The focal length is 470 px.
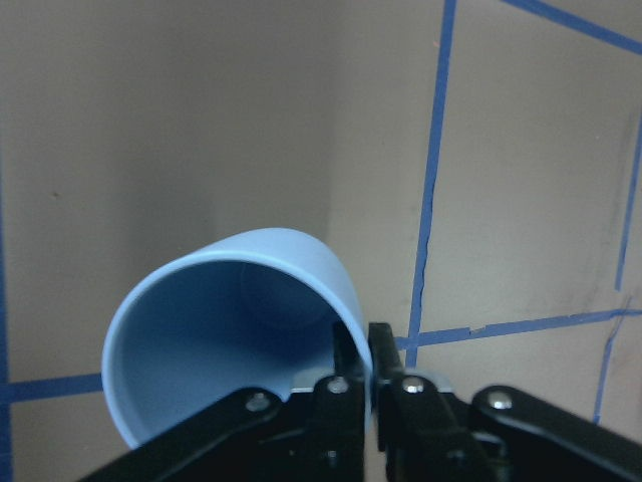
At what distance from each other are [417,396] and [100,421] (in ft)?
0.637

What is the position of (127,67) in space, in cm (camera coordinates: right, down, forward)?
(-9.2, -7.8, 21.4)

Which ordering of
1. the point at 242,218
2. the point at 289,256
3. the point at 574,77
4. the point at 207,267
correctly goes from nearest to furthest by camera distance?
the point at 289,256, the point at 207,267, the point at 242,218, the point at 574,77

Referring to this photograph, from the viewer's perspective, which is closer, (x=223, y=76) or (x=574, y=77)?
(x=223, y=76)

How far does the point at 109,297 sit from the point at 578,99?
36.4cm

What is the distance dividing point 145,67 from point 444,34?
0.185 metres

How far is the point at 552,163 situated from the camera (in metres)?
0.369

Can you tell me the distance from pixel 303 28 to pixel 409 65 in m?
0.074

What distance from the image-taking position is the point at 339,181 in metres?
0.278

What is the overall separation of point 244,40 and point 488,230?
0.706 ft

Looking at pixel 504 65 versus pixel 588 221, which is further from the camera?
pixel 588 221

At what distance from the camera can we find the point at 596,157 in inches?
15.57

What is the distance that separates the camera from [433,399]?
107mm

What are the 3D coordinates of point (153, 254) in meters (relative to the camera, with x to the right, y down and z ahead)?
(-0.088, 0.008, 0.234)

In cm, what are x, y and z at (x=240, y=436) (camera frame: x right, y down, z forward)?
(-1.9, 4.1, 9.9)

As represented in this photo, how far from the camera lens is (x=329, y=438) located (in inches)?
3.49

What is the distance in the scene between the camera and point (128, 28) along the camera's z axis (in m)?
0.211

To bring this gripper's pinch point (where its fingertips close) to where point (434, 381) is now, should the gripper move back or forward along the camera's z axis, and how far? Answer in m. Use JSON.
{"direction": "back", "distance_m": 0.040}

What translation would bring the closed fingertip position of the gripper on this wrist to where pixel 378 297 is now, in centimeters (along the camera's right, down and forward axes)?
(2.1, 0.0, 14.8)

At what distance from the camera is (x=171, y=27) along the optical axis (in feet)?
0.721

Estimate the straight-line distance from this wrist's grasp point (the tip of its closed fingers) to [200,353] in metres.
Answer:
0.067

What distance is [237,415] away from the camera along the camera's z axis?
0.102m

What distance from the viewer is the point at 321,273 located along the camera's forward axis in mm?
152

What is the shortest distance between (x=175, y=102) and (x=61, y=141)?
0.174 feet

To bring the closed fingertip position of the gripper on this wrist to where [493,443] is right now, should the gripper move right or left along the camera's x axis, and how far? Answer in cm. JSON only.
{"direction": "right", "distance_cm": 2.4}

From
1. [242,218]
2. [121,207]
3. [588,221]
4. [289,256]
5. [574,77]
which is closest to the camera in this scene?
[289,256]

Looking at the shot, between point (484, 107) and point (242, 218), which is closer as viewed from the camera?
point (242, 218)
